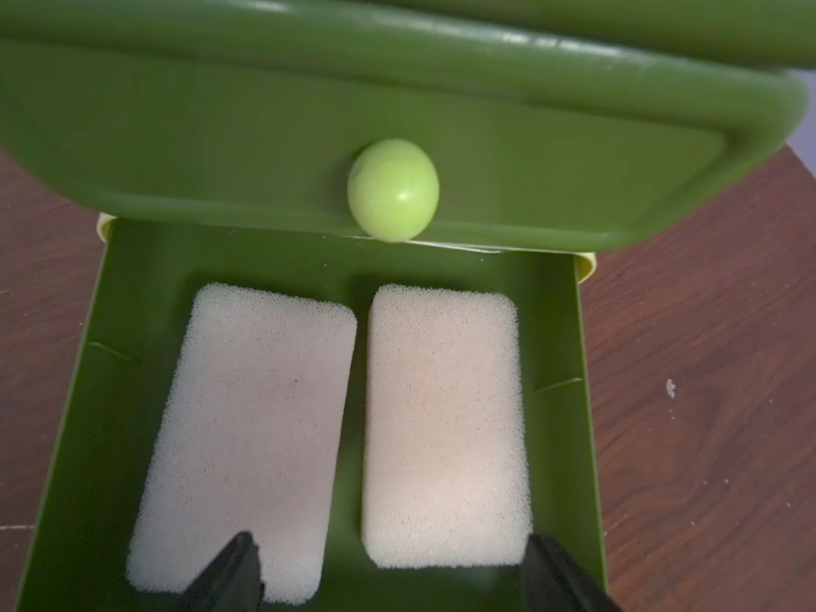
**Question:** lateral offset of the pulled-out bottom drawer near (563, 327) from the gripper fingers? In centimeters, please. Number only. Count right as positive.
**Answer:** 8.1

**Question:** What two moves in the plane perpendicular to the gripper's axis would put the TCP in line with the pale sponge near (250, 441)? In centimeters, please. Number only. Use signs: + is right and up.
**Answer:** [-5.4, -2.0]

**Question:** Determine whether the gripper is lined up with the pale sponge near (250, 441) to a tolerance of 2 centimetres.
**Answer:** No

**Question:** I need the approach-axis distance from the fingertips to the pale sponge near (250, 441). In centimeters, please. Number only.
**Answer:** 5.3

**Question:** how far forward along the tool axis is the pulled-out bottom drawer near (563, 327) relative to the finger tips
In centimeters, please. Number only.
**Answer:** 9.5

